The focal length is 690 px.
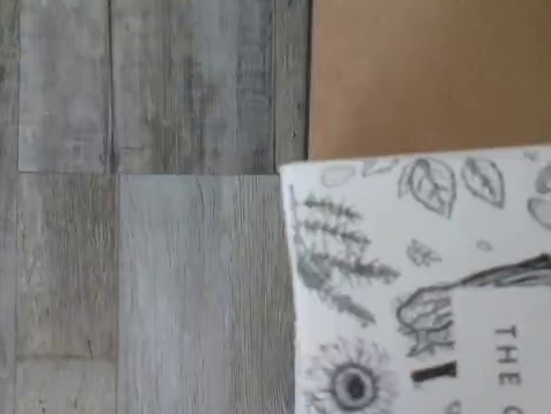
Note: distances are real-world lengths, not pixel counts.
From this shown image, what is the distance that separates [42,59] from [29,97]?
2.1cm

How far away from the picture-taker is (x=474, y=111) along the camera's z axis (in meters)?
0.29

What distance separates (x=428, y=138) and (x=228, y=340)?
0.15 m

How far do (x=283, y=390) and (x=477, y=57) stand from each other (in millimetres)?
192

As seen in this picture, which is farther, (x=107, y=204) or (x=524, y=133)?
(x=107, y=204)

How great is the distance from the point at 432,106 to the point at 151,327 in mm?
185

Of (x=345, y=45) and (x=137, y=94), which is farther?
(x=137, y=94)

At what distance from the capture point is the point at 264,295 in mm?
367

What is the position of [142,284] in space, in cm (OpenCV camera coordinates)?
(-7.0, 4.1, 36.8)

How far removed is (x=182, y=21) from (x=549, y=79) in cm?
18.7

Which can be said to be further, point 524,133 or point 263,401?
point 263,401

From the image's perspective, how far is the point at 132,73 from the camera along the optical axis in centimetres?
36.9

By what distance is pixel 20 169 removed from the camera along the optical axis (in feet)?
1.21

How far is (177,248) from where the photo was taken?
0.37 meters

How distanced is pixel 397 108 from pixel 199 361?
0.17 m

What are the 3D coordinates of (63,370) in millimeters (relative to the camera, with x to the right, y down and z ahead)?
(-111, 85, 368)

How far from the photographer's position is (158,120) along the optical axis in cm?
36.9

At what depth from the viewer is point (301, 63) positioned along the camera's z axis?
36.7 cm

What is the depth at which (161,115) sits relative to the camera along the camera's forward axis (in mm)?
369

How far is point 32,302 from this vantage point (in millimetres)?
368

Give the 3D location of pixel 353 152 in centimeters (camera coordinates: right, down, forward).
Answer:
(3.3, -2.3, 29.1)
